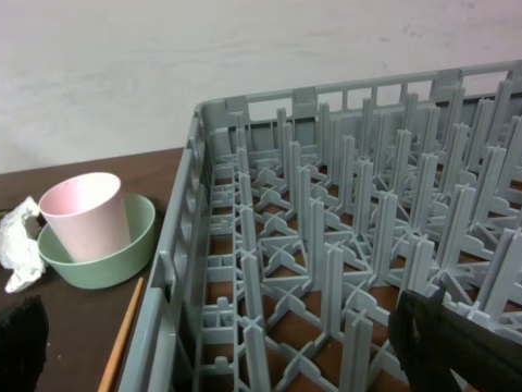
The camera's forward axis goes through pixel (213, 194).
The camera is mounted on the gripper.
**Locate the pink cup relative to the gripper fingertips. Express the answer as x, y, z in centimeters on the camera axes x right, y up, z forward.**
(-11.0, 1.8, 20.2)

